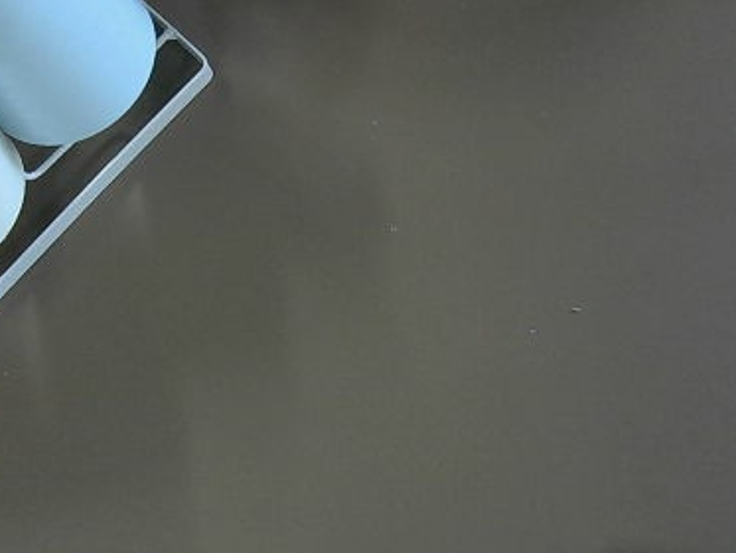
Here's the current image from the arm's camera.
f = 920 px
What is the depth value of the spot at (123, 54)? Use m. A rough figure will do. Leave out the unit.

0.33

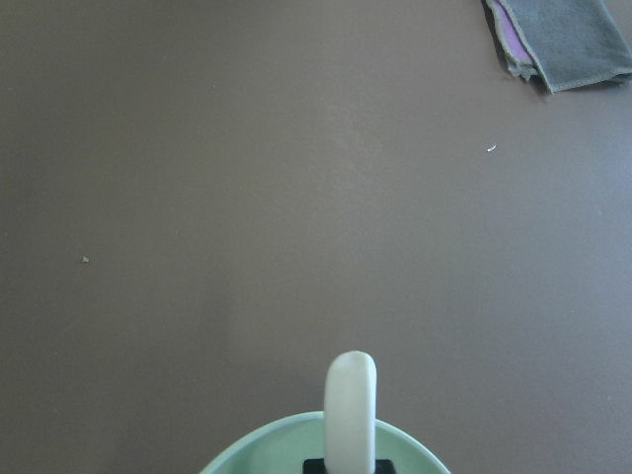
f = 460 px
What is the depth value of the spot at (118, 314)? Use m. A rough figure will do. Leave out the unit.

0.24

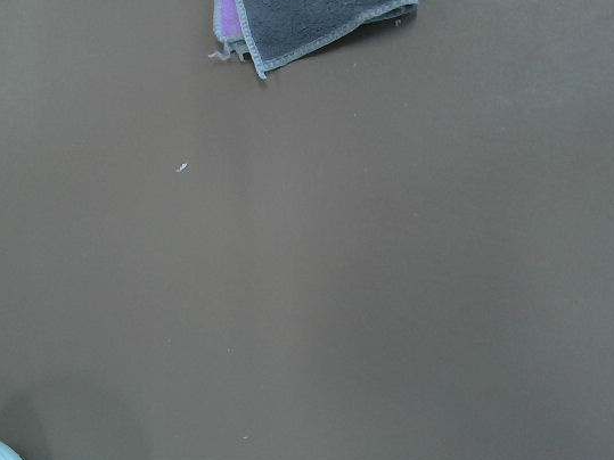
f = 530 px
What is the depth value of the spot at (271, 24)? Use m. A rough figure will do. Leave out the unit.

0.33

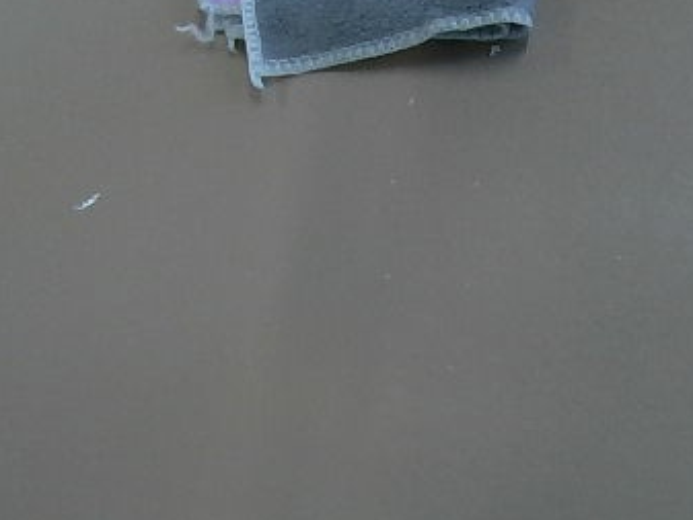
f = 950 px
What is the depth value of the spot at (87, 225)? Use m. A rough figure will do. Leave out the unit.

0.38

